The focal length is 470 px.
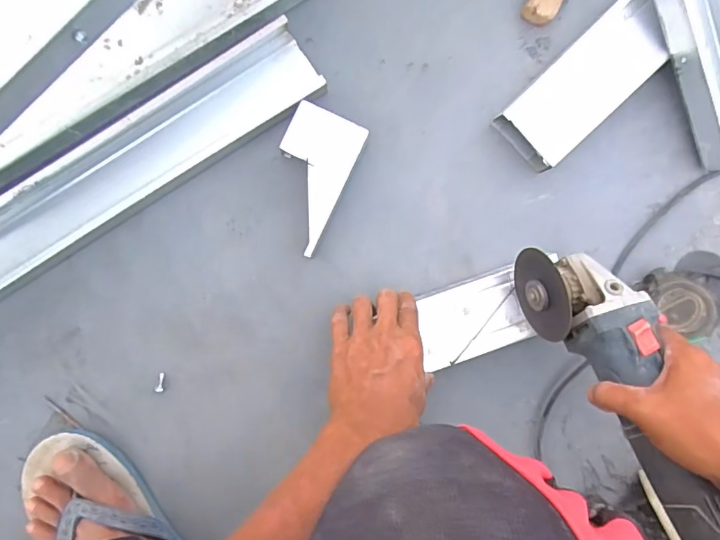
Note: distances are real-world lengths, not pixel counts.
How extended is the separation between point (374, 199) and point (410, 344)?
0.563ft

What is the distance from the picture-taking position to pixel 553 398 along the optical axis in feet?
1.70

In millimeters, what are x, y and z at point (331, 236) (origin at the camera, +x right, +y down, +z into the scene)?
(-30, -35, 506)

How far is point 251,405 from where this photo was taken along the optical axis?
0.51m

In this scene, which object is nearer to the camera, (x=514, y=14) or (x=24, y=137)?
(x=24, y=137)

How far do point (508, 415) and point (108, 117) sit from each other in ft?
1.72

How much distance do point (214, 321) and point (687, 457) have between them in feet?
1.43

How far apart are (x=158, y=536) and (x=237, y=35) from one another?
0.51 meters

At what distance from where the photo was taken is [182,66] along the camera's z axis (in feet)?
1.55

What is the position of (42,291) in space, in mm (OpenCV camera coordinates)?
(-327, 23, 487)

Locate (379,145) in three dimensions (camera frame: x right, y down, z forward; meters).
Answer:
(0.021, -0.135, 0.510)

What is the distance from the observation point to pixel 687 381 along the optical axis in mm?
353

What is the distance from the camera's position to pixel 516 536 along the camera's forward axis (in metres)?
0.13

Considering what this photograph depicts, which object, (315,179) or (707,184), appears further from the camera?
(707,184)

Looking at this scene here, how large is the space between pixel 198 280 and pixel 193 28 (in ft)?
0.83

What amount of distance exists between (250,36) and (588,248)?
426mm

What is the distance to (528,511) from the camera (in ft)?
0.44

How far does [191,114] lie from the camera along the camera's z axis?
62.2 centimetres

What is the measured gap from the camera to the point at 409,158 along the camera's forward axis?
0.51 metres

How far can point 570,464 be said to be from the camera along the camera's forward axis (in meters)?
0.53
